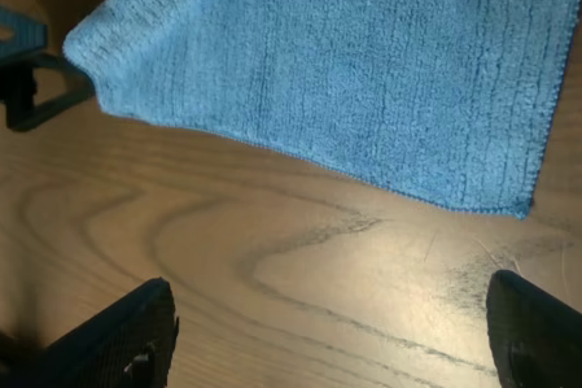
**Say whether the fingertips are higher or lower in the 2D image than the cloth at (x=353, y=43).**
lower

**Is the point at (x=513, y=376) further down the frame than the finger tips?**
yes

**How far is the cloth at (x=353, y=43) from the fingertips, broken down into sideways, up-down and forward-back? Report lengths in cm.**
1.5 right, 3.3 up, 14.2 forward

